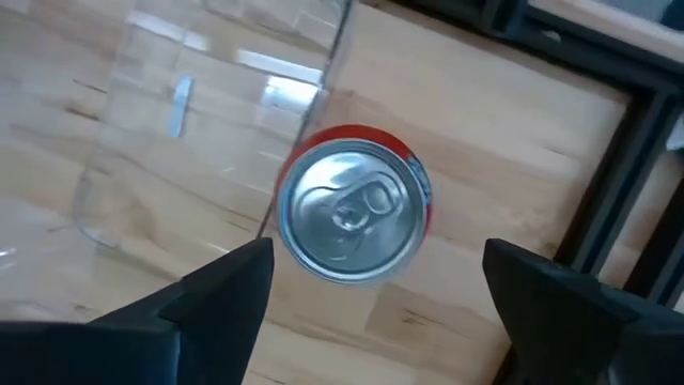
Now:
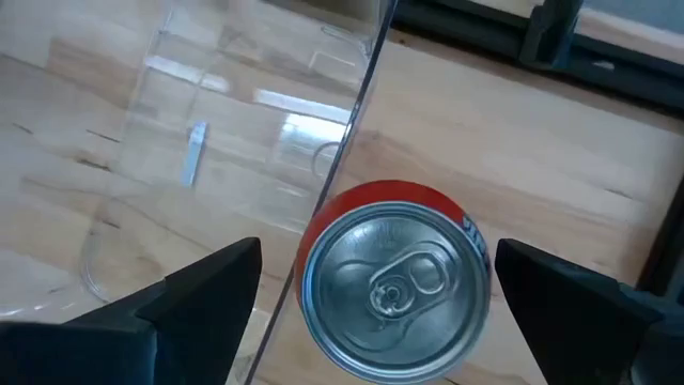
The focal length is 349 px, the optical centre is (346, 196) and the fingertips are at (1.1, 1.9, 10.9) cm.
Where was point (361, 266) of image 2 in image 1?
[326, 191]
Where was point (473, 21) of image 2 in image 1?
out of view
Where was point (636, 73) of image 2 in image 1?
[578, 44]
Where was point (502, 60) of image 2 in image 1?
[464, 26]
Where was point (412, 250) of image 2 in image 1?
[367, 179]
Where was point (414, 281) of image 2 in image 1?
[367, 204]
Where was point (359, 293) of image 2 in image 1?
[324, 212]
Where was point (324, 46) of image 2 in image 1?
[306, 6]
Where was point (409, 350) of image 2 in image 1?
[363, 258]
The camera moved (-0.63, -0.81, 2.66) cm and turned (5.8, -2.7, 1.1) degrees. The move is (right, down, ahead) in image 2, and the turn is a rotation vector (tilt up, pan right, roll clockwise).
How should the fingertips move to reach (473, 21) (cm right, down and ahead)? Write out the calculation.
Same point in image 1: out of view, so can't triangulate
Depth by eye ≈ 19.6 cm
Right of the camera = (x − centre x) × depth / focal length = (473 − 346) × 19.6 / 349 = 7.1 cm
Down from the camera = (y − centre y) × depth / focal length = (21 − 196) × 19.6 / 349 = -9.8 cm
From the fingertips = (right, down, depth) − fingertips = (7.1, -9.8, 19.6) − (1.1, 1.9, 10.9) = (6.0, -11.7, 8.7) cm
Between the fingers? no
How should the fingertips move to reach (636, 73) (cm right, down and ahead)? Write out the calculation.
Same point in image 1: (578, 44)
Lens distortion: small
Without the rotation = (578, 44) rotated by (-5.8, 2.7, -1.1) degrees = (590, 76)
Disparity in x = 590 − 636 = -46 px
Pixels from centre = 590 − 346 = 244 px
Depth = (focal length × move right − pixels from centre × move ahead) / disparity = (349 × (-0.63) − 244 × 2.66) / (-46) = (-219.87 − 649.04) / (-46) = -868.91 / (-46) = 18.9 cm
Right of the camera ≈ 15.9 cm
Down from the camera ≈ -6.8 cm
From the fingertips = (right, down, depth) − fingertips = (15.9, -6.8, 18.9) − (1.1, 1.9, 10.9) = (14.8, -8.7, 8.0) cm
Between the fingers? no
